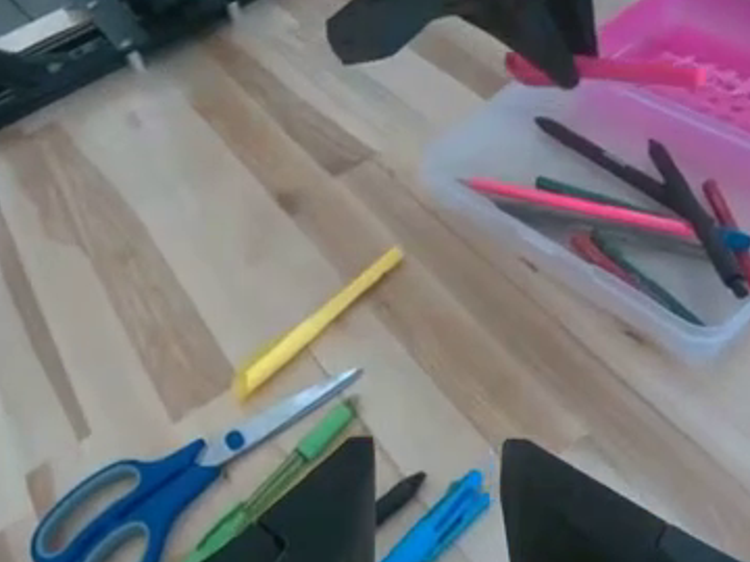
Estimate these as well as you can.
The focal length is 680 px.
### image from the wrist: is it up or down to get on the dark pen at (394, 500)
down

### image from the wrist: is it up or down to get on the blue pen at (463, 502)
down

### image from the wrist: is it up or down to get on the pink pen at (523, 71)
up

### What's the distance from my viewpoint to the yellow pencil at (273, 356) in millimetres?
398

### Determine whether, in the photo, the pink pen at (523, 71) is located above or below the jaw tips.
Above

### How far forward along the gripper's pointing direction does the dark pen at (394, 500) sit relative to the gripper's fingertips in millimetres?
192

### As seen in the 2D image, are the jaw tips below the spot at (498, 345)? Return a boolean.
True

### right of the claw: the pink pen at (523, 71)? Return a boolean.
True

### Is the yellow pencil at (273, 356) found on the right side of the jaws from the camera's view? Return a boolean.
False

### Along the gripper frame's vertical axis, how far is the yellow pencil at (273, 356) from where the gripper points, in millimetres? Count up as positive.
-88

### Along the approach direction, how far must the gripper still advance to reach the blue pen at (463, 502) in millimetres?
182

